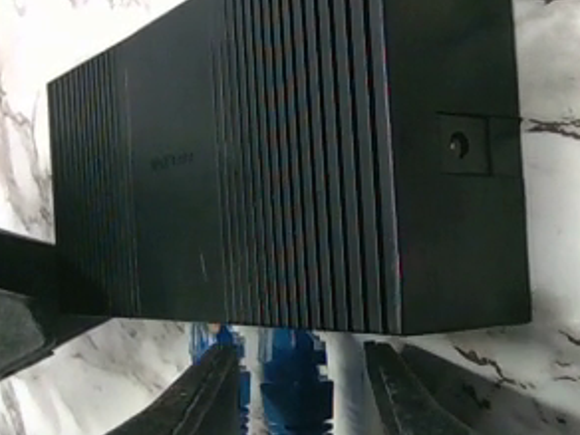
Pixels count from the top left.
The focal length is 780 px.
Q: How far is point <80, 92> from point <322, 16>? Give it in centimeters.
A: about 10.2 cm
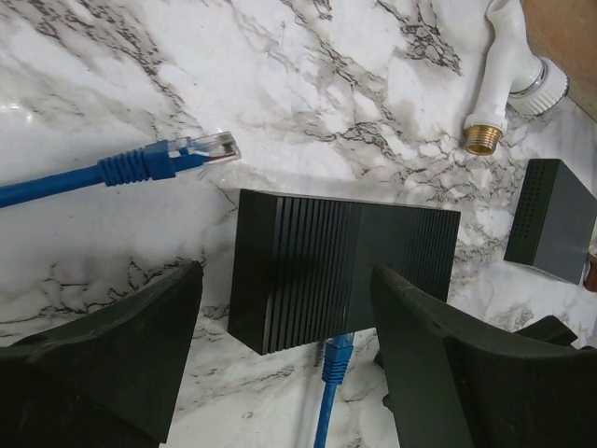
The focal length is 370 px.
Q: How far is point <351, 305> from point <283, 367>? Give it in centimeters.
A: about 5.1 cm
